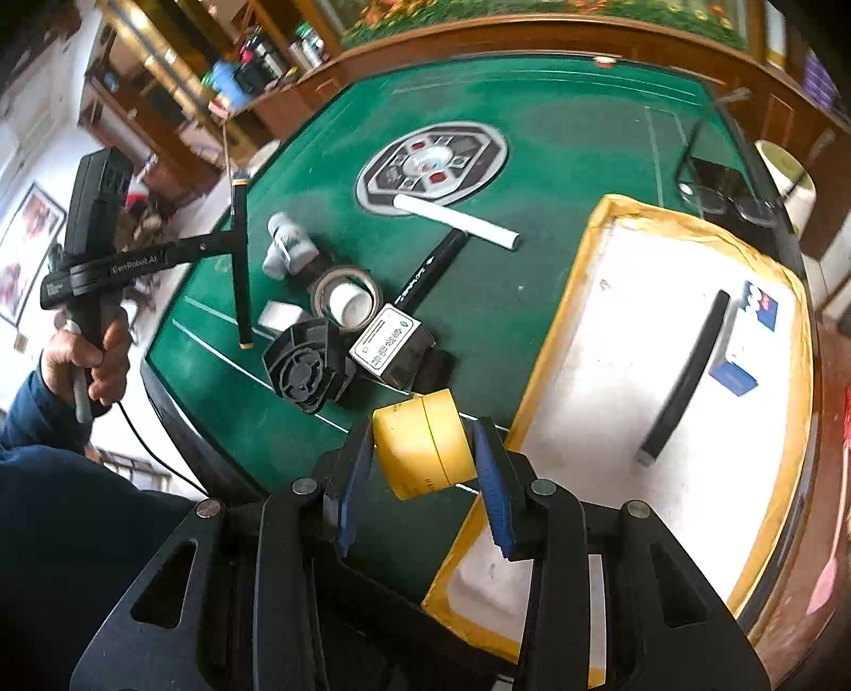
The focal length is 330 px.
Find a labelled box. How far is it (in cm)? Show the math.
Position in the image: (391, 343)
Edge pixels: (376, 376), (409, 317)
Size in pixels = √((409 − 376)² + (376 − 317)²) = 68 px
Actual size ≈ 4.6 cm
Distance = focal length × actual size / size in pixels = 330 × 4.6 / 68 = 22.3 cm
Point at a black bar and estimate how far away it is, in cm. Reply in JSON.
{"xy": [686, 372], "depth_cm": 16.2}
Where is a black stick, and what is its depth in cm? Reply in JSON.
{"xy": [241, 287], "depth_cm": 23.8}
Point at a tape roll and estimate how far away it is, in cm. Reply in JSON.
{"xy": [346, 293], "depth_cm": 25.5}
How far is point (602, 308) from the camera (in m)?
0.208
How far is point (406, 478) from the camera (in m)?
0.114
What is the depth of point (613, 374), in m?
0.189
